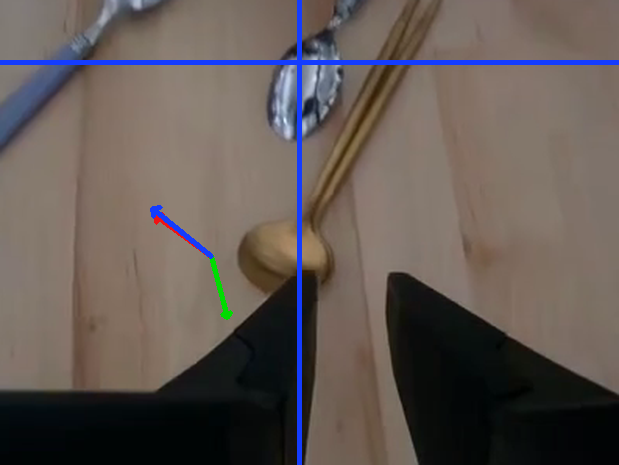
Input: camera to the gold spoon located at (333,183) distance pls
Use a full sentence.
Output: The gold spoon located at (333,183) is at a depth of 23.9 centimetres.
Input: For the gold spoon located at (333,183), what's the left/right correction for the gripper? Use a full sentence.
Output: With respect to the gripper tips, the lateral displacement of the gold spoon located at (333,183) is 0.1 centimetres left.
